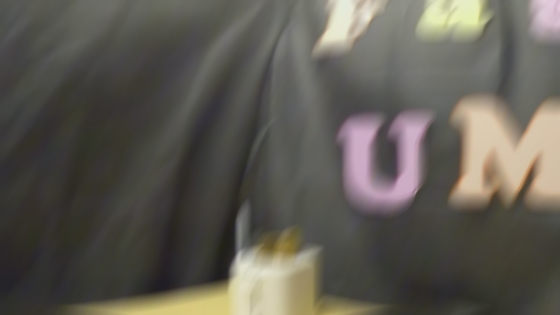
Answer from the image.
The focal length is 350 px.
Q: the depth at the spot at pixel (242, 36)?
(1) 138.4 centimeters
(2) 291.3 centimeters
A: 1
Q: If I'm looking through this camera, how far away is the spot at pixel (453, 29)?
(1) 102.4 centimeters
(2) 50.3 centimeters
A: 1
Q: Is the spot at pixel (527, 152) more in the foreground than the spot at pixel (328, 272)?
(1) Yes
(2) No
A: 1
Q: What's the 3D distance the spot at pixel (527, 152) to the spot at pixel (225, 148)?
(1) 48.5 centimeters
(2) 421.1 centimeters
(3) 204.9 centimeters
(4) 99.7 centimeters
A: 4
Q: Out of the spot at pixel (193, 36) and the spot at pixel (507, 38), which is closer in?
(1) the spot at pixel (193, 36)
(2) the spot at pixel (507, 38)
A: 2
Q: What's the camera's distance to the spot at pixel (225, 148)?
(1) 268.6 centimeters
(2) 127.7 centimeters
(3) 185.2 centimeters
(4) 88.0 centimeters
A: 2
